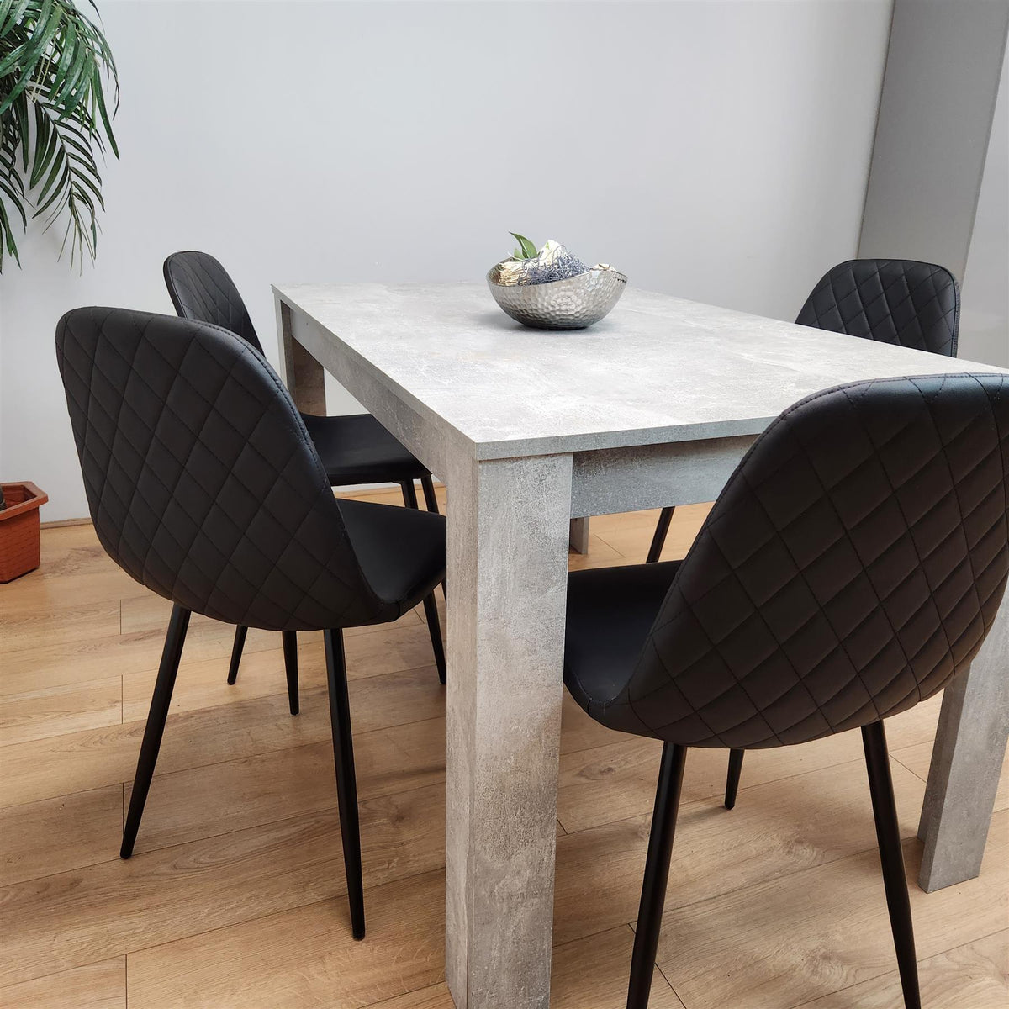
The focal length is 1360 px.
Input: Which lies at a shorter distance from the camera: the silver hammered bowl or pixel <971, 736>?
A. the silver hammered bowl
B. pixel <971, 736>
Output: B
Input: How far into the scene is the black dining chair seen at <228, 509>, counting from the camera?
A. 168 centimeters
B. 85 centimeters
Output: A
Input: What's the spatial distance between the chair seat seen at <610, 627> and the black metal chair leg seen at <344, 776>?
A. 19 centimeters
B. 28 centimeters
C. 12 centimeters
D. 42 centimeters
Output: D
